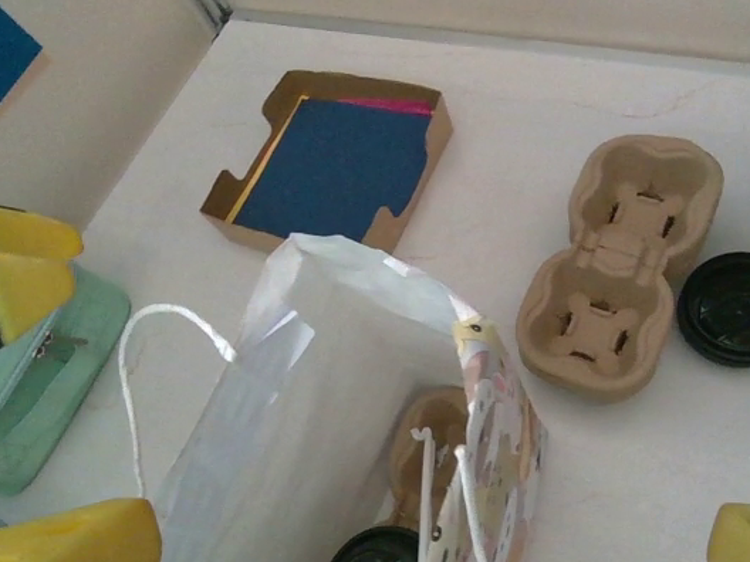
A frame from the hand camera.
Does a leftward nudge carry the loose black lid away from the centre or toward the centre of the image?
toward the centre
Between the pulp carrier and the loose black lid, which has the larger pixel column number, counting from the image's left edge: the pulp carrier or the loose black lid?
the loose black lid
